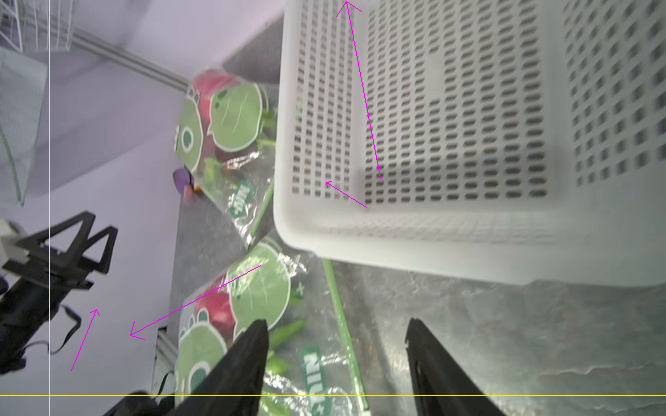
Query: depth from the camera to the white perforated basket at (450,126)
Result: The image puts the white perforated basket at (450,126) at a depth of 0.236m.
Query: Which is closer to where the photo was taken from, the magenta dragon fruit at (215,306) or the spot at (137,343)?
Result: Comparing the magenta dragon fruit at (215,306) with the spot at (137,343), the nearer to the camera is the magenta dragon fruit at (215,306).
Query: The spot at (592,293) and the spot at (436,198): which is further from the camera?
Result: Measured from the camera, the farther of the spot at (592,293) and the spot at (436,198) is the spot at (436,198).
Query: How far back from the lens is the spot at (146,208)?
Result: The image puts the spot at (146,208) at a depth of 0.690m.
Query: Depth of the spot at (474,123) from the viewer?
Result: The camera sees the spot at (474,123) at a depth of 0.222m.
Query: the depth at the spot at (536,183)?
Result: From where the picture was taken, the spot at (536,183) is about 0.192m away.
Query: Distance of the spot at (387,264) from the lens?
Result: In camera coordinates, the spot at (387,264) has a depth of 0.158m.
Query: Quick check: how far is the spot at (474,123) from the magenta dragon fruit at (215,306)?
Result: In the real scene, the spot at (474,123) and the magenta dragon fruit at (215,306) are separated by 0.396m, point to point.
